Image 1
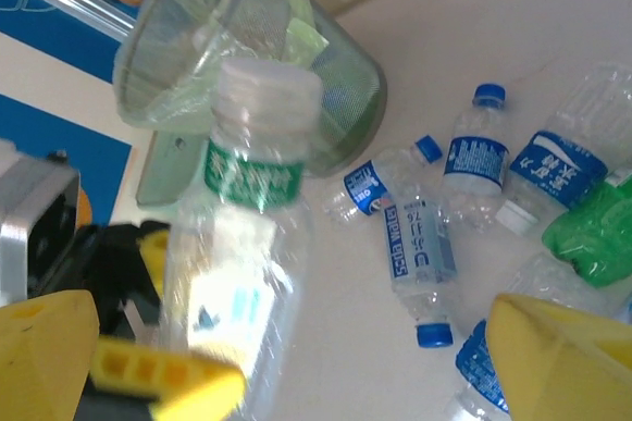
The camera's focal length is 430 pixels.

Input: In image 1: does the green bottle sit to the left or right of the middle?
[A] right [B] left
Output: [A] right
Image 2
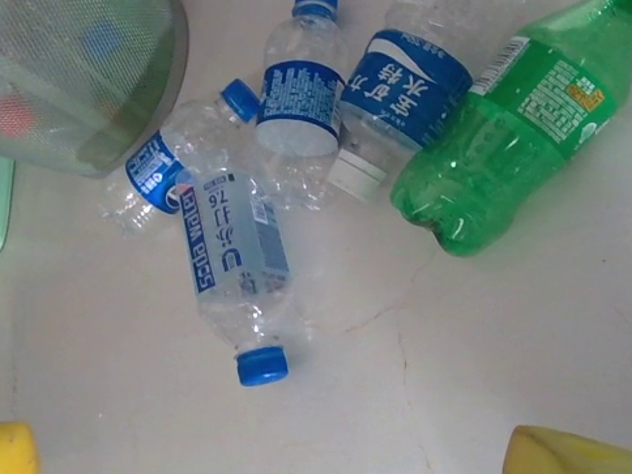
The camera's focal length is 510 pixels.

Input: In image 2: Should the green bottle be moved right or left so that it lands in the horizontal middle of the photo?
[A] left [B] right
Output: [A] left
